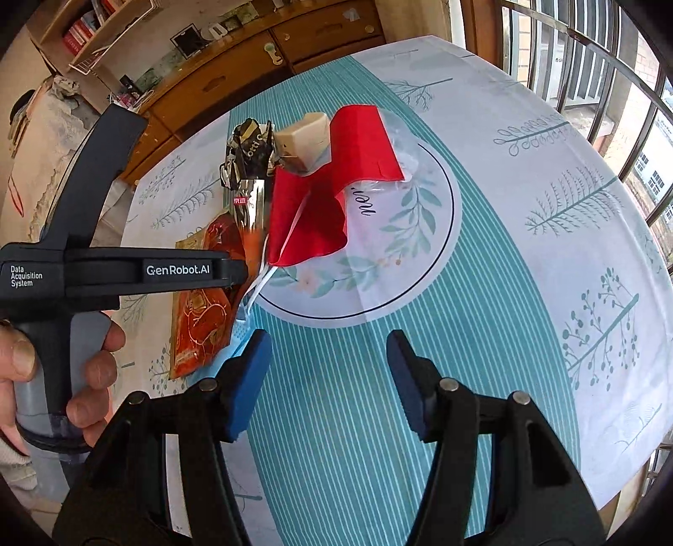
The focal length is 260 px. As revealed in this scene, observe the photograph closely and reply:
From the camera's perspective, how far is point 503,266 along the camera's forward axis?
0.480 ft

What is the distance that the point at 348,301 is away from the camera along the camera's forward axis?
17.5cm

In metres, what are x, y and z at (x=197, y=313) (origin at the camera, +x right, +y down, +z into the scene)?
(-0.096, 0.037, 0.170)

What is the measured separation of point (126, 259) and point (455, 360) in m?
0.179

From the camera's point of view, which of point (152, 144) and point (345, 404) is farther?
point (152, 144)

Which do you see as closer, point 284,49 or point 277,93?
point 277,93

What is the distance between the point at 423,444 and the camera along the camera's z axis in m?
0.121

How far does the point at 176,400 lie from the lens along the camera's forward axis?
0.065m

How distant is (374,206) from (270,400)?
0.166m

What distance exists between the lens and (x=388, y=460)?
123mm

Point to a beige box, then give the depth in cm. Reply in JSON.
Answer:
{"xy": [305, 139], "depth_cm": 20.8}

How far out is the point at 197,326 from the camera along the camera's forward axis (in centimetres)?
16.8

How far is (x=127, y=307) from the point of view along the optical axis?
267mm

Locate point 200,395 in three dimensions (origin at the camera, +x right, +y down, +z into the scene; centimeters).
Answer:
(-4.0, 4.1, 6.5)

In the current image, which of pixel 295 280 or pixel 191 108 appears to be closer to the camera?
pixel 295 280

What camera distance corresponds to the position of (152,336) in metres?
0.229

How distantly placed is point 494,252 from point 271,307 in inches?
6.64

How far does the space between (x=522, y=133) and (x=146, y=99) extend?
44.34 inches
